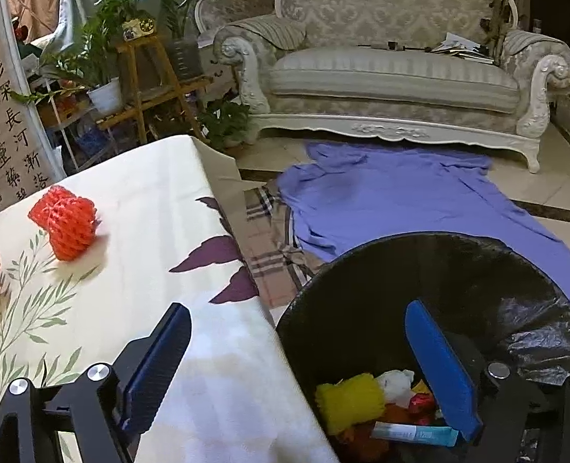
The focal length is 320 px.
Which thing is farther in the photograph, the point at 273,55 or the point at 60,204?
the point at 273,55

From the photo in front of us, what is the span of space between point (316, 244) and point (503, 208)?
0.798 meters

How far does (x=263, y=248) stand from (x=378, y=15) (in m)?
1.601

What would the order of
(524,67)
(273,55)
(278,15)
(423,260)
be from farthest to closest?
(278,15), (273,55), (524,67), (423,260)

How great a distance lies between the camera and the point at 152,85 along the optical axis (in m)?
1.230

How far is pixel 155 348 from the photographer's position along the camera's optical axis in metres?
0.086

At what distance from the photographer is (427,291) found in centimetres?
29.8

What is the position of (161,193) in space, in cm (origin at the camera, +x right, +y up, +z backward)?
(-11.7, 3.5, -28.1)

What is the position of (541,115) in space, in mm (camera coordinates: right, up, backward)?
(1205, 543, -1045)

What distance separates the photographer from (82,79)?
1.048m

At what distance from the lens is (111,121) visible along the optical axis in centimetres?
110.5

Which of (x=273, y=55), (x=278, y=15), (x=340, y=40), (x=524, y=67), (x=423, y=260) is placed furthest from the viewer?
(x=278, y=15)

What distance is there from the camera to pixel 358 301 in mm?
294

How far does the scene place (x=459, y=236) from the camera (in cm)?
27.7

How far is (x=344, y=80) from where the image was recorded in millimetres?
1342

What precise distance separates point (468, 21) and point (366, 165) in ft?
3.968

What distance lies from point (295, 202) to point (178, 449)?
3.889 feet

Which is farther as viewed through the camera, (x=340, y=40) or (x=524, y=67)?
(x=340, y=40)

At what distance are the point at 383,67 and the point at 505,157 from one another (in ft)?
2.688

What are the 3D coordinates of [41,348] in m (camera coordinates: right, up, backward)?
(-0.170, -0.082, -0.160)

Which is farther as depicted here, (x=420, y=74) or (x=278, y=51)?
(x=278, y=51)

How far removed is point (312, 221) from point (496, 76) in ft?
3.565

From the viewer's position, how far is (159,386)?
8.3cm
